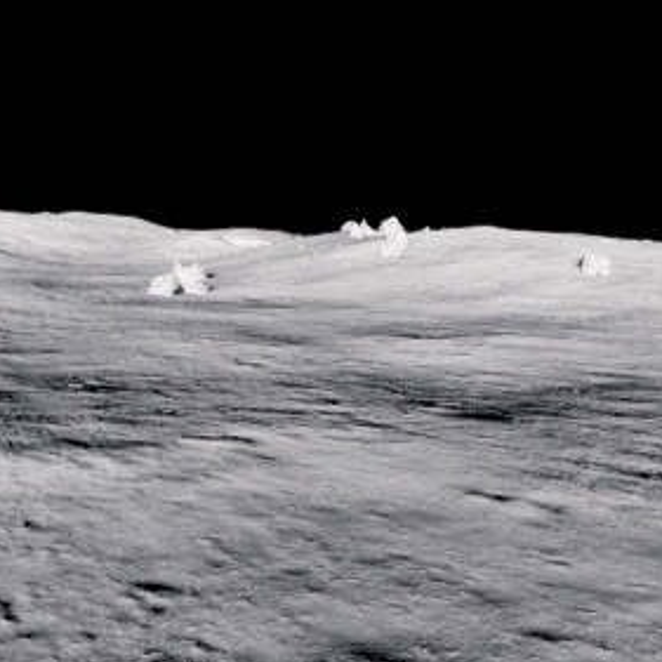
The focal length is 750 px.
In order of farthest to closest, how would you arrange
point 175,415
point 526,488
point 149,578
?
point 175,415
point 526,488
point 149,578

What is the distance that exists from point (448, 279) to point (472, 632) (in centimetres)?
7078

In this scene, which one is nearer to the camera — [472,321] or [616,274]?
[472,321]

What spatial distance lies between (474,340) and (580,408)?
2026 centimetres

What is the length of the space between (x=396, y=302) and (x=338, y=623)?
60718mm

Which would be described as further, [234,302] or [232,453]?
[234,302]

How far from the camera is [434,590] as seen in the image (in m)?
11.6

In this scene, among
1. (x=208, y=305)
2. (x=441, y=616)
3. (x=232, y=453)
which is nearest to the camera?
(x=441, y=616)

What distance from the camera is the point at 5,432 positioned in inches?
822

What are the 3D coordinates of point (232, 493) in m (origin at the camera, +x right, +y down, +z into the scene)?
(-2.14, 3.57, 16.09)

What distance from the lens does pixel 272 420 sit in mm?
23769

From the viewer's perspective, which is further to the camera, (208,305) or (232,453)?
(208,305)

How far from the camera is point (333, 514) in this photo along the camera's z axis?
14.9 metres

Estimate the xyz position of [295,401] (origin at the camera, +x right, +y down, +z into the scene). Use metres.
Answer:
(-1.28, 2.67, 27.18)

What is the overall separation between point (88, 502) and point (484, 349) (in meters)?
32.3

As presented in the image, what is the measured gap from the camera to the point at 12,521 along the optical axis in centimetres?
1388

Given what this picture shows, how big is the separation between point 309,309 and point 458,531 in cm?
5246

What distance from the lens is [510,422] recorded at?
24.8m

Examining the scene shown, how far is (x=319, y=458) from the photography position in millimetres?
19338

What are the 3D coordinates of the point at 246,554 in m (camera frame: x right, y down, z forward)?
(-1.45, 3.88, 12.70)

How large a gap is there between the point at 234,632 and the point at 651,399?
2523 cm

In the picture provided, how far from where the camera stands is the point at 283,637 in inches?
389

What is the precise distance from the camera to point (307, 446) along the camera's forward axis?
20.6 metres
